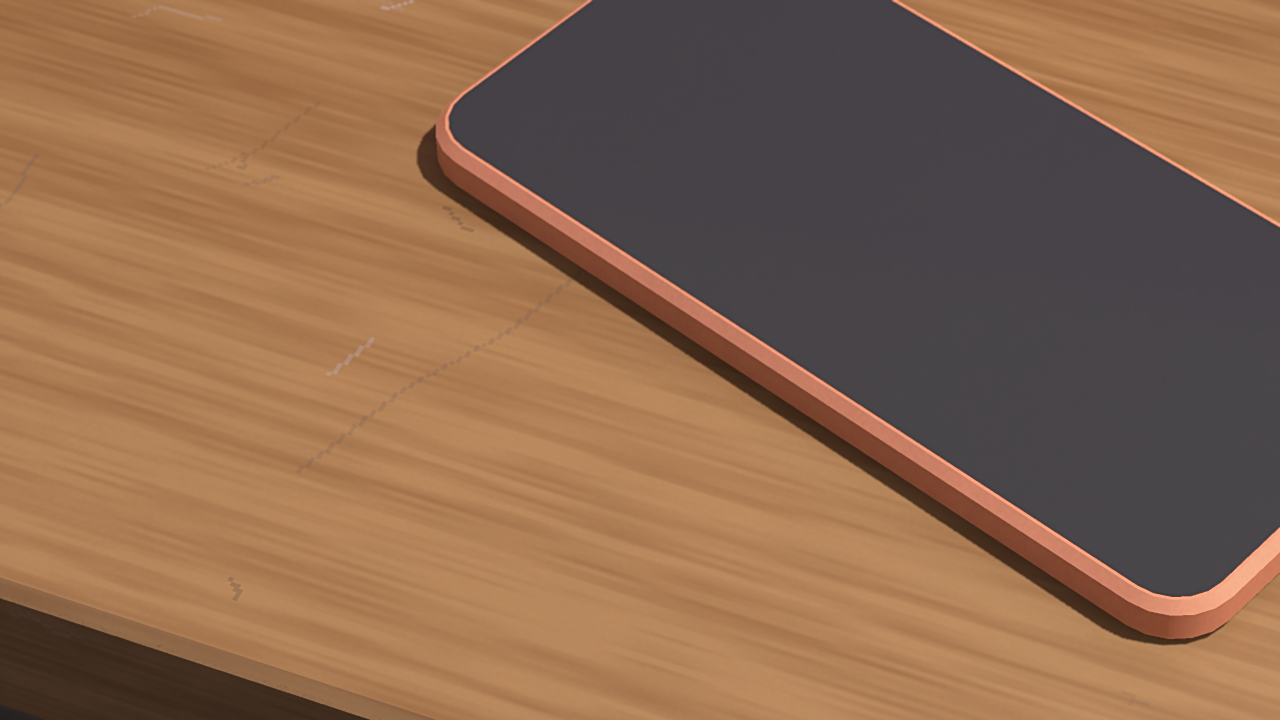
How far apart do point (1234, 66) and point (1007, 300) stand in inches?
2.76

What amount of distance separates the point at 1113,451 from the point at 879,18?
95mm

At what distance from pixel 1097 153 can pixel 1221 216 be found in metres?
0.022

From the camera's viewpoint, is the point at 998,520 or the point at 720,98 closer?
the point at 998,520

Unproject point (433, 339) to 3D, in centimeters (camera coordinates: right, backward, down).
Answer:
(-3.0, -59.8, -0.3)

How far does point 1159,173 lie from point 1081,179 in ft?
0.039

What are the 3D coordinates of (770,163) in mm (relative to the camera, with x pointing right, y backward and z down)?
(20, -610, -29)

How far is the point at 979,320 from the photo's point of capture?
58.7 cm

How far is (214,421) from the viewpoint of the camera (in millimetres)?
587

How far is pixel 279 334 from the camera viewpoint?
599mm

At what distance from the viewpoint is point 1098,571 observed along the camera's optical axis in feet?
1.822

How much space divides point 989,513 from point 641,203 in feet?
0.252

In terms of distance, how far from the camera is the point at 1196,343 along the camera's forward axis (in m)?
0.583

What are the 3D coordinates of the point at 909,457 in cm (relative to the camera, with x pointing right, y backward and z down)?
(3.8, -57.1, 1.4)

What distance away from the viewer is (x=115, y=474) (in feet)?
1.906

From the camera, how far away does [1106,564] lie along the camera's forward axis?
0.555m

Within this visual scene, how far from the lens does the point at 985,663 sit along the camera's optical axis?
55.4cm

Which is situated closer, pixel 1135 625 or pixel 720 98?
pixel 1135 625

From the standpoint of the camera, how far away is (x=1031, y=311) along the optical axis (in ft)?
1.928

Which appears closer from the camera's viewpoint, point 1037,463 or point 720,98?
point 1037,463

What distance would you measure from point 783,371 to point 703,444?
1.6 cm
